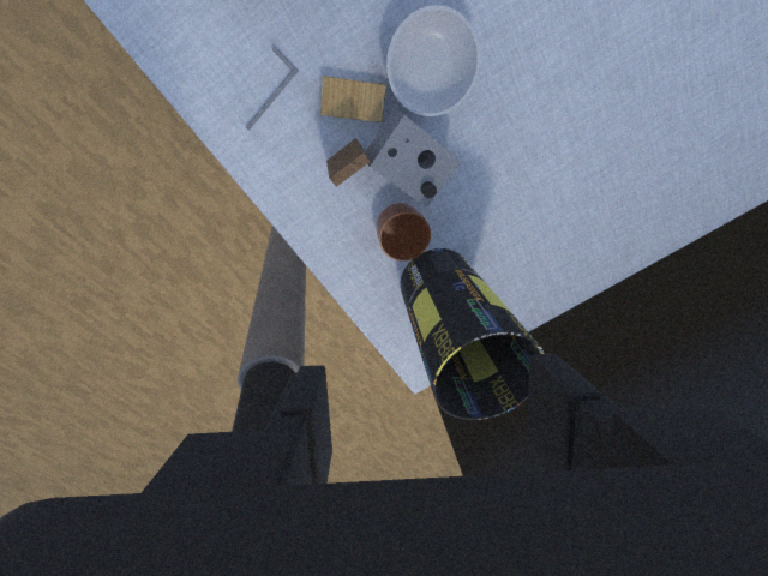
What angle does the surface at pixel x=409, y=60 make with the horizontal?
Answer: 2°
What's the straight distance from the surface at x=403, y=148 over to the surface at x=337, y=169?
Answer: 7cm
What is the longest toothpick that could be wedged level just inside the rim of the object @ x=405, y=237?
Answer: 6cm
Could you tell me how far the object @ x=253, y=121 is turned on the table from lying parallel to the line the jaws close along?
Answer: 42°
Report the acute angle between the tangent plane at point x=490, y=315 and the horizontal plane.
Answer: 88°
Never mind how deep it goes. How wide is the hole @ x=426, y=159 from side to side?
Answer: 2cm
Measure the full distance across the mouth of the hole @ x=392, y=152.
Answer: 1cm
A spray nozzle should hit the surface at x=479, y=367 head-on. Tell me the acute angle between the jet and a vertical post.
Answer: 88°
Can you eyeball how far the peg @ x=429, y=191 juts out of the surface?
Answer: 1cm
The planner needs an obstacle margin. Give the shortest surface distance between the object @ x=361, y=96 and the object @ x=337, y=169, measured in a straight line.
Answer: 2cm
